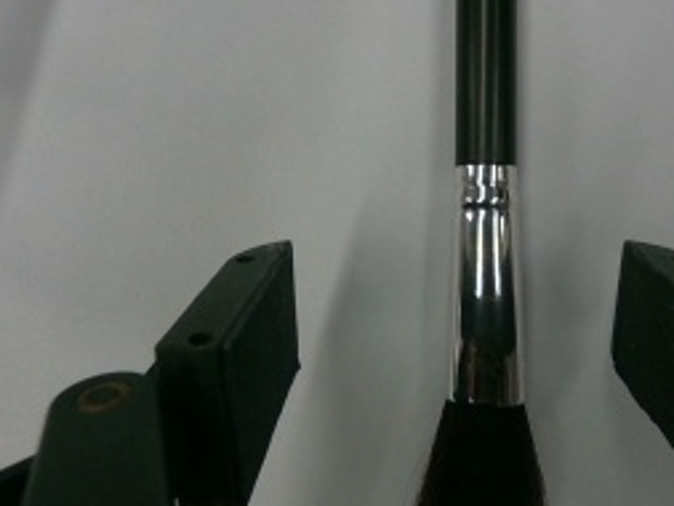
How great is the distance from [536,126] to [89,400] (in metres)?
0.095

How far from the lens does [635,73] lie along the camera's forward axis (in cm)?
11.1

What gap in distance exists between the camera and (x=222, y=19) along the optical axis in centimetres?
13.3

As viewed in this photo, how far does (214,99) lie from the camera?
13.4 cm

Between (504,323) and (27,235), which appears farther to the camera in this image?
(27,235)

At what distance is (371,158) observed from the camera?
0.126 meters

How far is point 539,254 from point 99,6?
115 mm

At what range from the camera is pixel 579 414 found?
0.117 meters

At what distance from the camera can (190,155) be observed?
136 mm

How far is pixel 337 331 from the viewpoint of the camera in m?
0.130

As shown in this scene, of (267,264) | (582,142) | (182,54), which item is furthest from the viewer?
(182,54)

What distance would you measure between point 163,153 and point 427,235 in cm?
6.3

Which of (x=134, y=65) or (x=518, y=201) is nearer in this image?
(x=518, y=201)

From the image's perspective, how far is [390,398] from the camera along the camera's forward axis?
0.417 feet

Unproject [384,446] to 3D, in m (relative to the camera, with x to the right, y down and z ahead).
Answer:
(0.011, 0.043, 0.128)

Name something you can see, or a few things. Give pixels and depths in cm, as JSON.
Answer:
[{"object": "makeup brush", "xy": [483, 294], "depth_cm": 9.6}]

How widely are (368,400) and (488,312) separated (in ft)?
0.143

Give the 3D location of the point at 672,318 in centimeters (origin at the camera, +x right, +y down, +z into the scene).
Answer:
(4.7, 0.9, 7.5)
